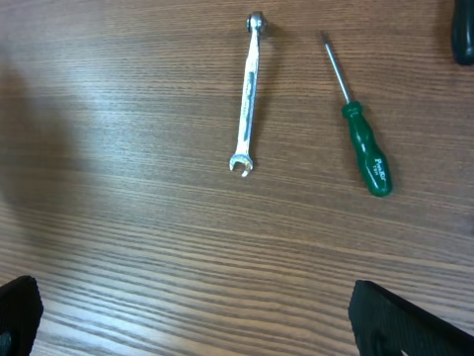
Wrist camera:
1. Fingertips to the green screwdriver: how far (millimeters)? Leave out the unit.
195
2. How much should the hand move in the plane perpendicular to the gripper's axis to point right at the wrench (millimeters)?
46 to the right, then 76 up
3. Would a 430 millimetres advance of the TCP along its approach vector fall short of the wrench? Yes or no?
no
